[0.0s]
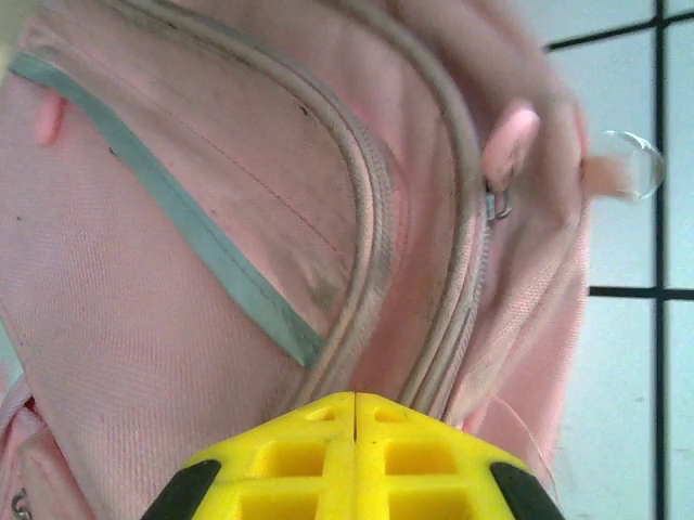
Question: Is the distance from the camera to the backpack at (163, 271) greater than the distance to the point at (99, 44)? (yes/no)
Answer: no

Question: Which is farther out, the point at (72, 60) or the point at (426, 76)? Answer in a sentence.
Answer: The more distant is the point at (72, 60).

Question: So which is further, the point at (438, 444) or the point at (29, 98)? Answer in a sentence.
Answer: It's the point at (29, 98).

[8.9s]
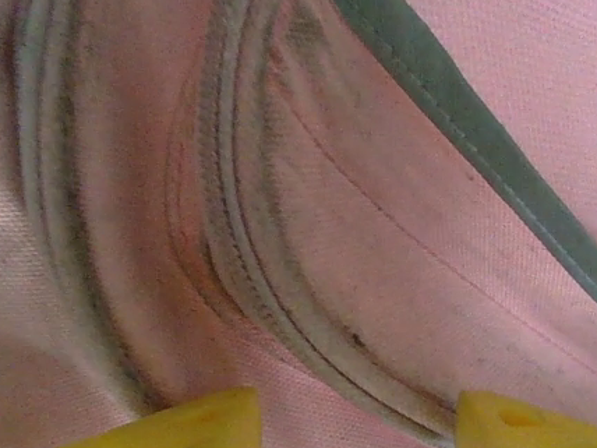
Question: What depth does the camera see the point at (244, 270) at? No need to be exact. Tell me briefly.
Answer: Roughly 10 cm from the viewpoint.

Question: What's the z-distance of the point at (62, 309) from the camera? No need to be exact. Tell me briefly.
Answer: 9 cm from the camera.

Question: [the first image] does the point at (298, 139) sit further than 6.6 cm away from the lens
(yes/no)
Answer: yes

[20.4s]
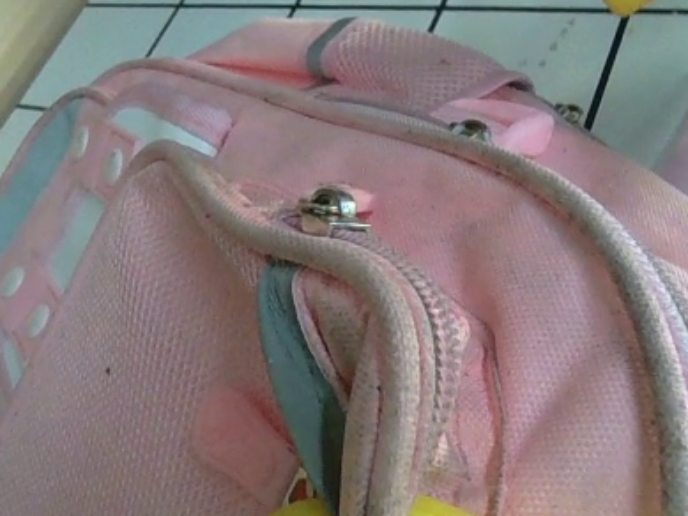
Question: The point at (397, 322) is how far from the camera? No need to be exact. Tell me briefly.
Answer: Approximately 9 cm.

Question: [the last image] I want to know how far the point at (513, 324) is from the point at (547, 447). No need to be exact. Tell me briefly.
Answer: roughly 2 cm

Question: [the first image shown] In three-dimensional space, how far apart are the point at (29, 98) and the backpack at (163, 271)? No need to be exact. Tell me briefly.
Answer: Around 12 cm.

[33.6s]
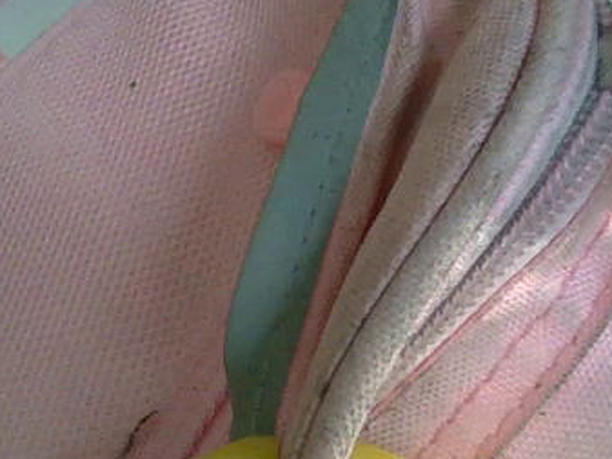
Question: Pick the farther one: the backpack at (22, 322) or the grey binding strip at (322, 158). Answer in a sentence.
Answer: The backpack, it's more distant.

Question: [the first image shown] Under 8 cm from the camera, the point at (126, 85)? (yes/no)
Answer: no

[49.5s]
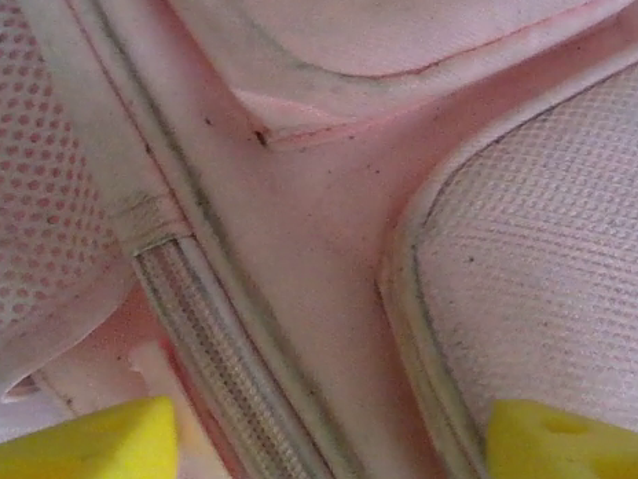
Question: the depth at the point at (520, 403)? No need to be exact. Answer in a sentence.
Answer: That's 9 cm.

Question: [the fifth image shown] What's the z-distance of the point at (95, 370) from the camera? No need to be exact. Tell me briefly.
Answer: 11 cm, roughly.

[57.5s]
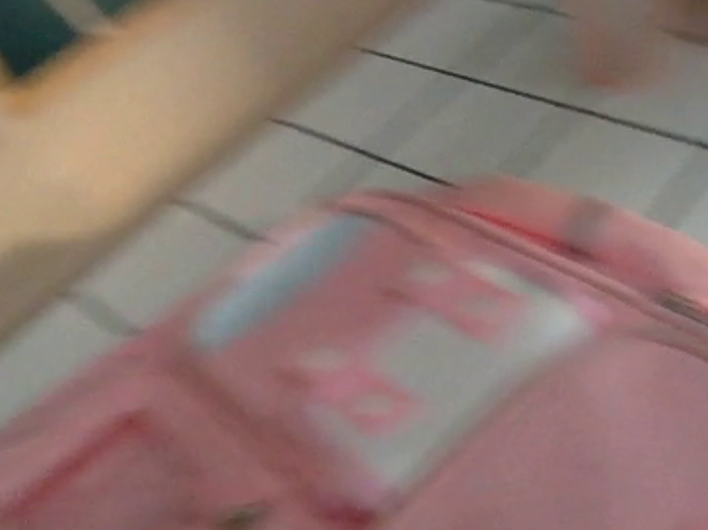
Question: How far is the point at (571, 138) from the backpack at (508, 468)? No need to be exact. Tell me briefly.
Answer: roughly 31 cm

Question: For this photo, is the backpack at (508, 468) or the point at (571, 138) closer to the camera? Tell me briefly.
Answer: The backpack at (508, 468), by the look of it.

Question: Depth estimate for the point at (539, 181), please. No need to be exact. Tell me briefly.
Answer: 48 cm from the camera.

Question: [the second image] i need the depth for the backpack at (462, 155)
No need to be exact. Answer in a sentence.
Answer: It's about 12 cm away.

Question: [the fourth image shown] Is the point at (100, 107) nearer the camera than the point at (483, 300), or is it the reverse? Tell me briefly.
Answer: The point at (483, 300), by the look of it.

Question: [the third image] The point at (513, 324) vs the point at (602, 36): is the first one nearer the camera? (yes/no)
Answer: yes

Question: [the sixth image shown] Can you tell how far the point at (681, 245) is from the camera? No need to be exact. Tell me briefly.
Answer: 36 cm from the camera.

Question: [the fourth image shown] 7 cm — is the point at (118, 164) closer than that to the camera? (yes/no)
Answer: no

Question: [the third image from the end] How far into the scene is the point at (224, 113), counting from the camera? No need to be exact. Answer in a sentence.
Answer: The point at (224, 113) sits about 16 cm away.

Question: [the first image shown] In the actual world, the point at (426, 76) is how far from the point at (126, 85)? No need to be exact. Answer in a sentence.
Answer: I get 13 cm.

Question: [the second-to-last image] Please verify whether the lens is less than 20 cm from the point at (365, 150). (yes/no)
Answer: yes

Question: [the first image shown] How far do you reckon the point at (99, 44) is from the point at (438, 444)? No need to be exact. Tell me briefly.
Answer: 21 cm or so.

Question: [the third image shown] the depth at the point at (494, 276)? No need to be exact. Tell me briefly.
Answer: About 12 cm.

